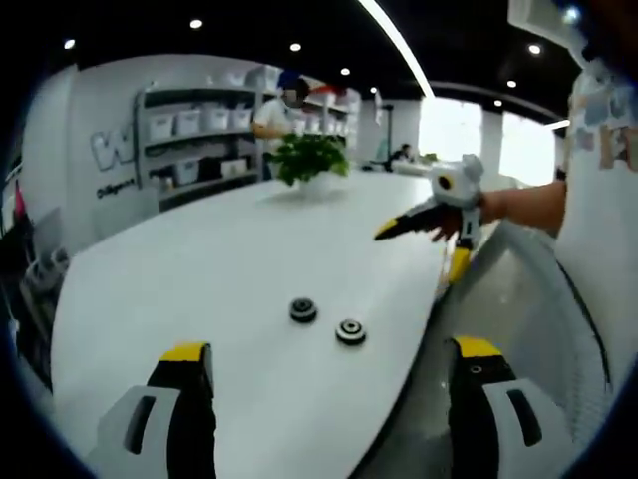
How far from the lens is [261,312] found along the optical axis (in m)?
0.33

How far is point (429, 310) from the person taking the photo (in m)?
0.32

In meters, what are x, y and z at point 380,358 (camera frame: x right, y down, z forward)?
(0.072, 0.151, 0.249)

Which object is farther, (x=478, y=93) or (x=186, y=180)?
(x=478, y=93)

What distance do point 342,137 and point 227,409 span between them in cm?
434.6

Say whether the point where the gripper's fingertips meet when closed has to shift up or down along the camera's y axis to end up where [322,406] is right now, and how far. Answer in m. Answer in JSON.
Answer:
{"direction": "down", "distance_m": 0.124}

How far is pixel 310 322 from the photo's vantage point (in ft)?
1.02

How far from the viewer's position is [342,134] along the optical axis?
3.88 meters

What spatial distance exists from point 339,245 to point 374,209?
35.3 centimetres

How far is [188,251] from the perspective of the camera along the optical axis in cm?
50.5

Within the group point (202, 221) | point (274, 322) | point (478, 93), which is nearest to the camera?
point (274, 322)

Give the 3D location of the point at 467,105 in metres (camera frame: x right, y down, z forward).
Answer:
(3.188, -3.165, 3.214)

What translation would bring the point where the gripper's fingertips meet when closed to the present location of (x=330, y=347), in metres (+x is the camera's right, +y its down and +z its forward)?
(0.003, 0.082, 0.153)

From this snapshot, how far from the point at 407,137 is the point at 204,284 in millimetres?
5241

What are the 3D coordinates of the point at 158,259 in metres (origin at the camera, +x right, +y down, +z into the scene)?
(-0.474, 0.041, 0.460)

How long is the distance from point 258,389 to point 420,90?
5658 millimetres

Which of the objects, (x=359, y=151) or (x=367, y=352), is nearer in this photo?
(x=367, y=352)

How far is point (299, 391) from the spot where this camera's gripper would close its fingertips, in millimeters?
151

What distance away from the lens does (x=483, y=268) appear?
0.26 metres

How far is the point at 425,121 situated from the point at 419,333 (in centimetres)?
521.6

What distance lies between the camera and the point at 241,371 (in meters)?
0.23

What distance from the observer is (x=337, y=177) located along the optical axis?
4.889 feet

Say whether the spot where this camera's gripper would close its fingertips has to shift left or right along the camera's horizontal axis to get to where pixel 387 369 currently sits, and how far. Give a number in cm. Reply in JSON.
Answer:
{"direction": "right", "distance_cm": 7.5}

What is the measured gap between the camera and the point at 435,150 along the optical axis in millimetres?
4072

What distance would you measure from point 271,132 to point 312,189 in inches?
38.90

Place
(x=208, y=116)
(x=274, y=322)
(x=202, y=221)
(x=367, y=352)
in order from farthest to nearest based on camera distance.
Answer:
1. (x=208, y=116)
2. (x=202, y=221)
3. (x=274, y=322)
4. (x=367, y=352)

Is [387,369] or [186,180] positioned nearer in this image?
[387,369]
